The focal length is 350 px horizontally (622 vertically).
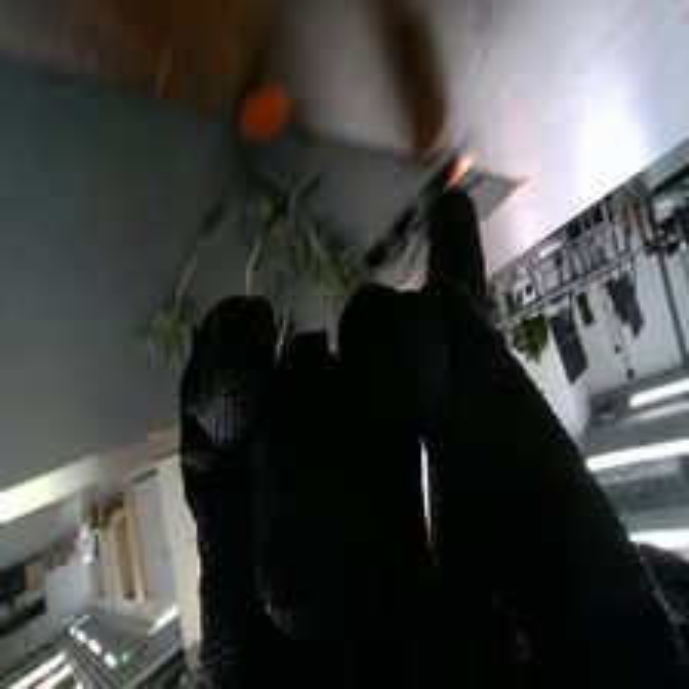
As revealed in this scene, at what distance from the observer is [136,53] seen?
67mm

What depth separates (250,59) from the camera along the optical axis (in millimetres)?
79

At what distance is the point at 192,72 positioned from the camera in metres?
0.074

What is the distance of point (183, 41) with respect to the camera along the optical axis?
0.226 feet

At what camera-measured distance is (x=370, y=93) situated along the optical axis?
10.3 cm

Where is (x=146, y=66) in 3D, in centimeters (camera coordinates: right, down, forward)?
(-4.1, -3.1, 6.9)

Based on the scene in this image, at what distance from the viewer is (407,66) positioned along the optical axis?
0.337 feet

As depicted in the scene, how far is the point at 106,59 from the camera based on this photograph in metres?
0.065

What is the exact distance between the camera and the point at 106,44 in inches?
2.49

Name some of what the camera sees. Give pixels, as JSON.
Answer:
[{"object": "green sprigs", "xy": [299, 247]}]
